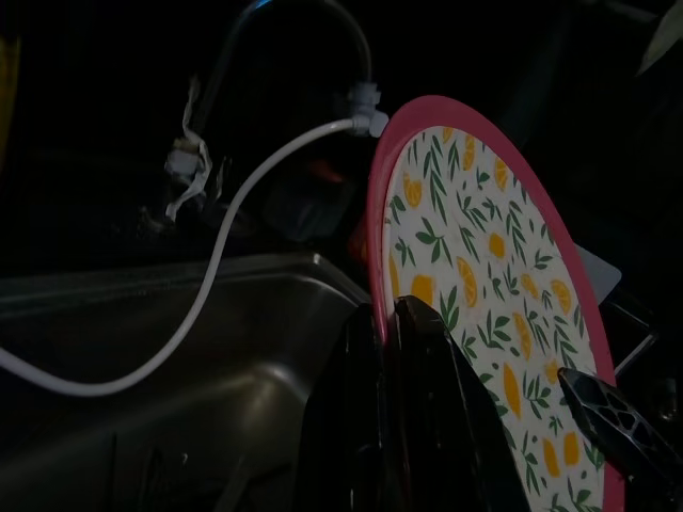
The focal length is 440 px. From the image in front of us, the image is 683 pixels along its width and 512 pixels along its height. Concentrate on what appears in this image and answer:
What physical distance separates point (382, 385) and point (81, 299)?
0.39 metres

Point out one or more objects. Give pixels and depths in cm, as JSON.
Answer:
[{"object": "plate", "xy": [479, 277], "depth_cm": 16.8}]

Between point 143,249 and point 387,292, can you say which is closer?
point 387,292

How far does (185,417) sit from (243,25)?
45.6 cm

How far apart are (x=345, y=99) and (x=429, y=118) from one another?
35.1 cm

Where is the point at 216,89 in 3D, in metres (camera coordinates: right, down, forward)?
(-0.129, -0.164, 0.427)

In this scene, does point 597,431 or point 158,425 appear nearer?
point 597,431

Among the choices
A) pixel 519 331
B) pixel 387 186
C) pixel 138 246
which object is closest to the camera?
pixel 387 186

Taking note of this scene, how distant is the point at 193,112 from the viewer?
43.8 cm

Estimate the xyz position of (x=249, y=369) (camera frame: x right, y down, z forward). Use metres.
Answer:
(-0.144, 0.173, 0.639)

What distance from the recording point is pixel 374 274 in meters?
0.10

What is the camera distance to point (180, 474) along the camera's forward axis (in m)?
0.49

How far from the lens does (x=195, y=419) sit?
21.56 inches

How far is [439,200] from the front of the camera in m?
0.16

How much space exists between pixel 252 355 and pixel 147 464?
20.1 cm

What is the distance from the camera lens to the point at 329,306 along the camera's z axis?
2.136 feet

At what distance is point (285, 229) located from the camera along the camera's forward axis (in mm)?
652

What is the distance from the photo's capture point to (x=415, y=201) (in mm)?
143
